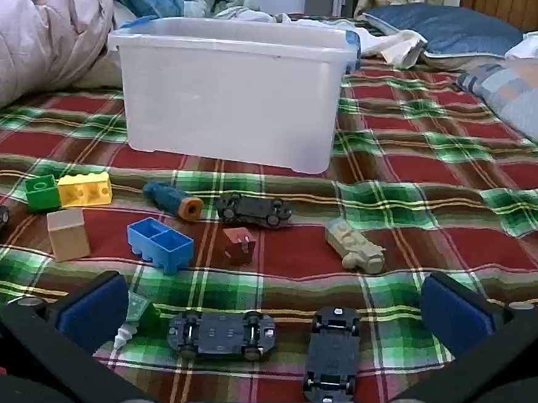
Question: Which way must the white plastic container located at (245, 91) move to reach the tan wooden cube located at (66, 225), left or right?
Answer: Left.

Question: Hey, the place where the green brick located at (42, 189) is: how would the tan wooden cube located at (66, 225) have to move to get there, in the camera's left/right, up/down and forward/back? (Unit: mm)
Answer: 56 millimeters left, 24 millimeters up, 63 millimeters forward.

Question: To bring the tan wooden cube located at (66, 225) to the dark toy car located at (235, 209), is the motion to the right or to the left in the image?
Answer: Right.

